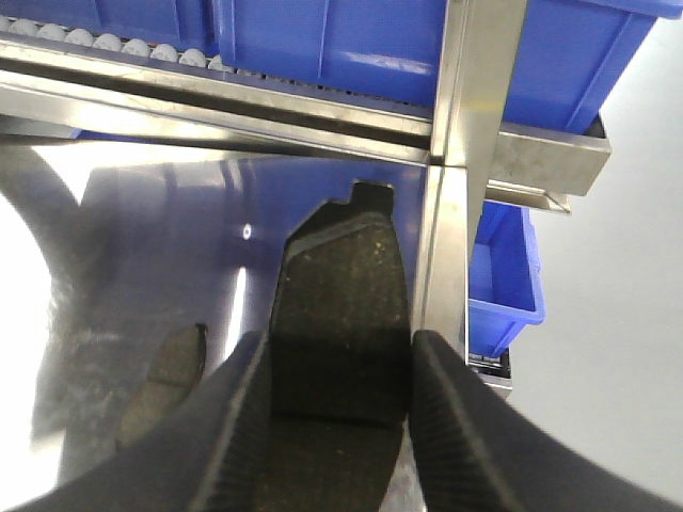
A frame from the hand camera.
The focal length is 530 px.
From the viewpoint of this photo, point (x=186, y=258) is 47 centimetres away.
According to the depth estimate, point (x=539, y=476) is 7 centimetres from the camera.
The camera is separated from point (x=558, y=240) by 170 centimetres.
